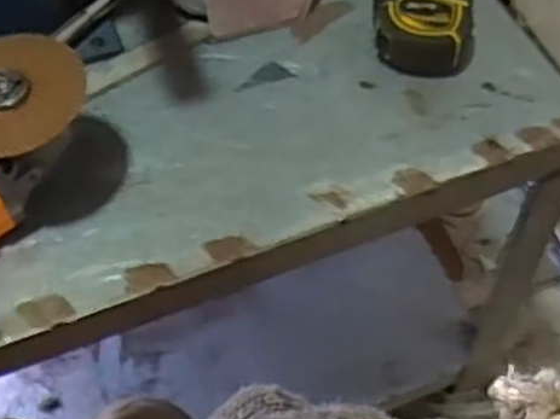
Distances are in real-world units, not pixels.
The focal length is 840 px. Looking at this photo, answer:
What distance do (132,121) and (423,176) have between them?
21.4cm

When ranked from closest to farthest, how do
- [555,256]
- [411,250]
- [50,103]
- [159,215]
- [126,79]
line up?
[50,103] → [159,215] → [126,79] → [411,250] → [555,256]

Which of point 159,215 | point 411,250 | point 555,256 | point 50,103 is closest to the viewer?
point 50,103

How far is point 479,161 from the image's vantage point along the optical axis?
590mm

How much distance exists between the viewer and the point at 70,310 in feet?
1.746

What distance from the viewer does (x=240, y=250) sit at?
0.556 meters

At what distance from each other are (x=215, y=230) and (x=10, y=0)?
254 millimetres

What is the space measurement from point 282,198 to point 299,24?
17.0 centimetres

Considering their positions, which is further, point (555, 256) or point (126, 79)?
point (555, 256)

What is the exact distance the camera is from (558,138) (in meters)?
0.594

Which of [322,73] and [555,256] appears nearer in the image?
[322,73]

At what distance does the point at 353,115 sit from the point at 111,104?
0.179 metres

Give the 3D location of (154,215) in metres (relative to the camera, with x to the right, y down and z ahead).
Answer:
(-0.085, 0.004, 0.569)

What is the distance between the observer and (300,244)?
1.858ft

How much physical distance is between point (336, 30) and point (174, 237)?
0.225m

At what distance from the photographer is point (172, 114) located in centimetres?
61.4

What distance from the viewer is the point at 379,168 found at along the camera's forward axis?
1.924 feet

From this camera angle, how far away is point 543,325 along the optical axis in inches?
43.74

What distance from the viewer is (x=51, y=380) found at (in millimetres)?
932

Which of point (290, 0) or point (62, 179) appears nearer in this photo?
point (62, 179)

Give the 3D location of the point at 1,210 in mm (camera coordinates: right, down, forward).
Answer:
(-177, 1, 534)

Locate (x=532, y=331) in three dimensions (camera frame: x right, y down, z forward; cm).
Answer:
(33.3, 16.1, 111.3)

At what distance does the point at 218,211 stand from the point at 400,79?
0.590ft
